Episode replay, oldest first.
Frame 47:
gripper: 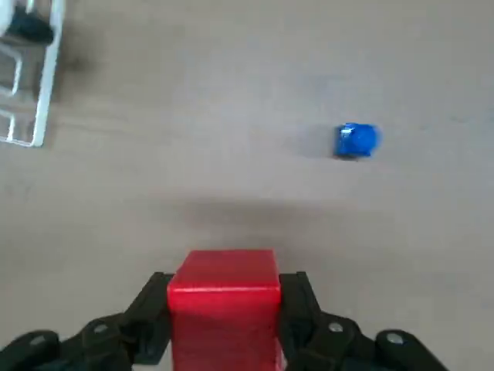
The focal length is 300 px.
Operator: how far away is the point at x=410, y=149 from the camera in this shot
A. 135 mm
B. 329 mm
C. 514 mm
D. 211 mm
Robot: B
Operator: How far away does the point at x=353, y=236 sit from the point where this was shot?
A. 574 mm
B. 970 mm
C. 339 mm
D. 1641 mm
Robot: C
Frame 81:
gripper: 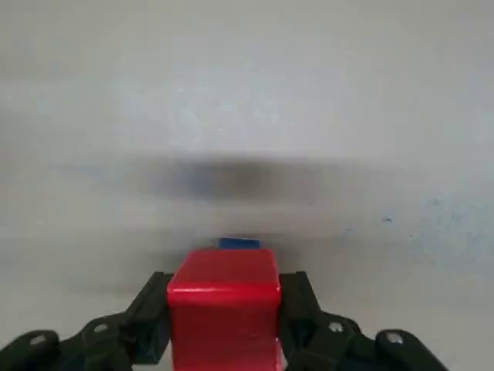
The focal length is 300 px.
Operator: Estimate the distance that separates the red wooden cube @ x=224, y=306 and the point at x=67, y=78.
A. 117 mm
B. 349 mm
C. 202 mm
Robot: C
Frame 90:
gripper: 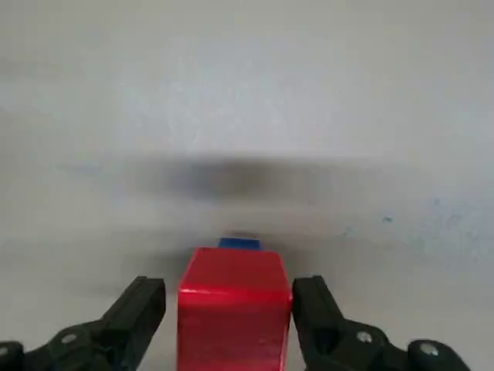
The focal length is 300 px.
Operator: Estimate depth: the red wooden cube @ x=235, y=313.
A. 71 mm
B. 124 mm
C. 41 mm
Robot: B
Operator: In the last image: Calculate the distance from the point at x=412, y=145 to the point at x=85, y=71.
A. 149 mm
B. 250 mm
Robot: B
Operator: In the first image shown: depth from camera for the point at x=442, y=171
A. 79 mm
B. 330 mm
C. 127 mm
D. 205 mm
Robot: B
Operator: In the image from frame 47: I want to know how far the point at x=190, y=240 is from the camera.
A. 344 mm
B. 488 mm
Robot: A
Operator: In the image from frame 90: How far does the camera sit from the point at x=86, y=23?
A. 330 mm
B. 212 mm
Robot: B
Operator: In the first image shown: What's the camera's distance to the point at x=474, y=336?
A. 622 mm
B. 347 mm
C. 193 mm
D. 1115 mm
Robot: B
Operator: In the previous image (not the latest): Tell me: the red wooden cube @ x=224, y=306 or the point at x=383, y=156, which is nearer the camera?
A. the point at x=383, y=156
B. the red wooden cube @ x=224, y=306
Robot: B
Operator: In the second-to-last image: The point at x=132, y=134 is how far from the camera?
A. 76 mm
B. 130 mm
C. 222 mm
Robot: C
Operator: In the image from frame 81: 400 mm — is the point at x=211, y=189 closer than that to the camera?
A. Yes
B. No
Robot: A
